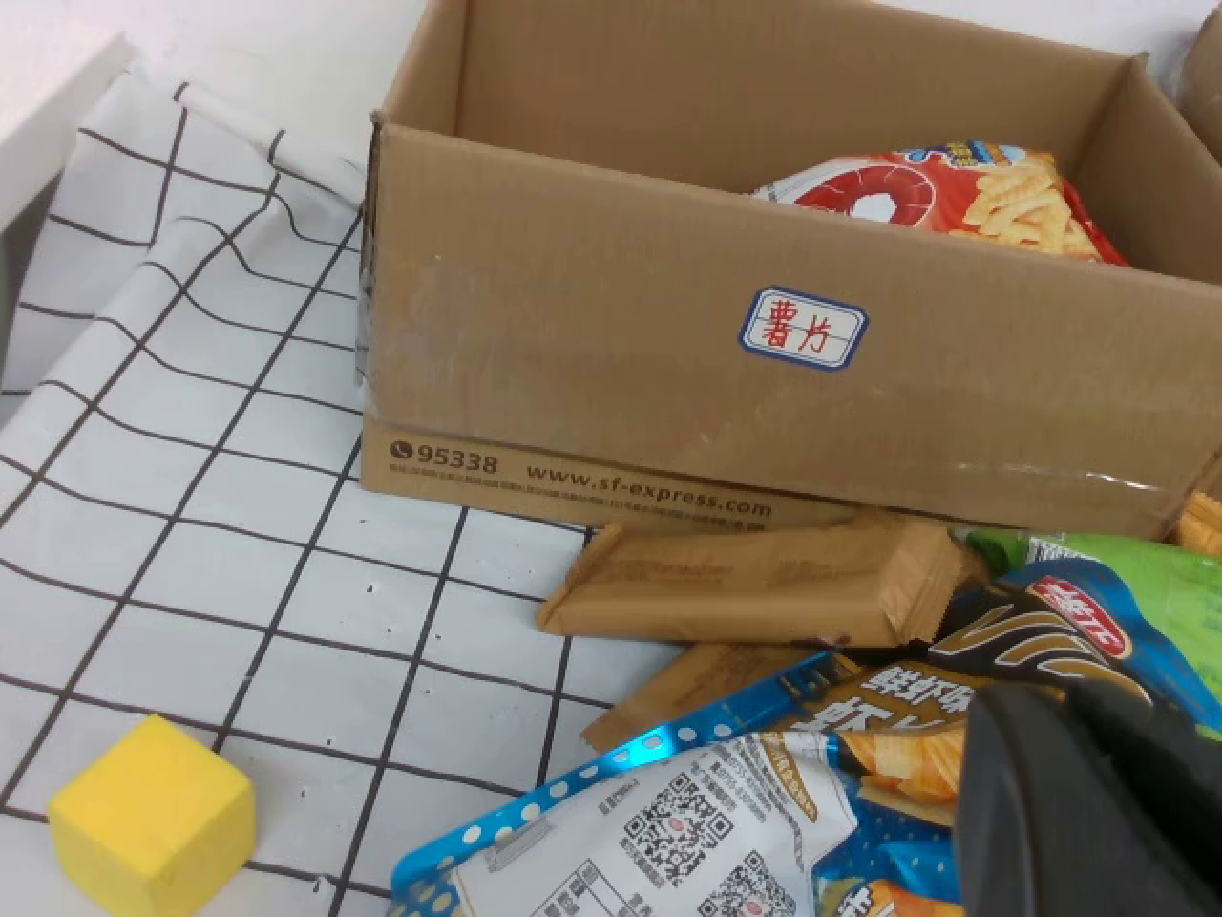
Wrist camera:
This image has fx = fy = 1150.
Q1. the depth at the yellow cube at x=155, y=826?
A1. 29.9 centimeters

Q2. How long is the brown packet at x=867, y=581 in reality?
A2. 13.7 centimeters

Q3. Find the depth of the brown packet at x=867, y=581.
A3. 36.2 centimeters

